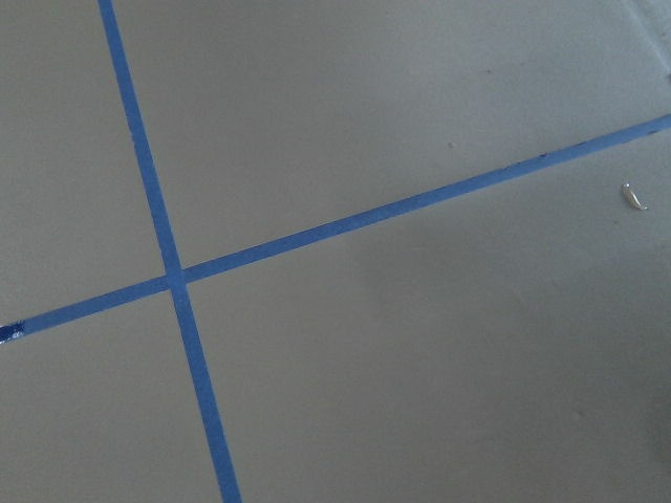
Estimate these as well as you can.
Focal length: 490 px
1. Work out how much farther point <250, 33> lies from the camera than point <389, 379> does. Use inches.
2.9 in
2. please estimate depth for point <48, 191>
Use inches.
12.7 in
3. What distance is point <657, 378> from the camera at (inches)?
11.8 in
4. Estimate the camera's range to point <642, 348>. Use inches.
12.1 in
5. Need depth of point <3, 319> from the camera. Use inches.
11.7 in
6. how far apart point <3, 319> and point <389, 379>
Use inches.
9.4 in
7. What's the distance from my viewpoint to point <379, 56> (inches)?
14.5 in
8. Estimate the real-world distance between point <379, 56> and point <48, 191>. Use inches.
9.9 in
